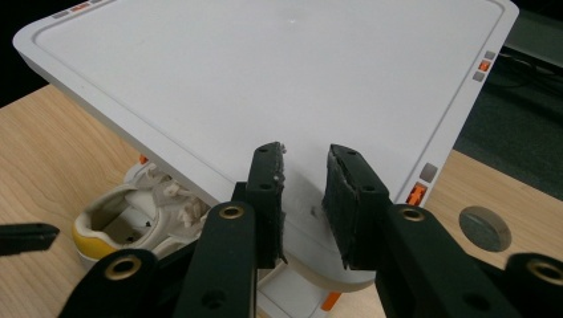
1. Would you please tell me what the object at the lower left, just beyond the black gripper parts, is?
It is a white shoe with a yellow patch at one end.
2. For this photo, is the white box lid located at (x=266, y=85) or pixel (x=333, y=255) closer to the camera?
Pixel (x=333, y=255).
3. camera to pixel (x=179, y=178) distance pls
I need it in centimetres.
11.9 centimetres.
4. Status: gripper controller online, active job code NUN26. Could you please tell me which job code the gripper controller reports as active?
The active job code is NUN26.
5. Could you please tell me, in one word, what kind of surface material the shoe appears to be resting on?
Wood
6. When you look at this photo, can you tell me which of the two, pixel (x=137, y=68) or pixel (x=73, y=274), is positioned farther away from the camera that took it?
Pixel (x=73, y=274).
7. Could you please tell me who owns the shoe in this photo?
I'm sorry, but I can't tell from the photo who owns the shoe.
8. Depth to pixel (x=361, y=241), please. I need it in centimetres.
7.4 centimetres.
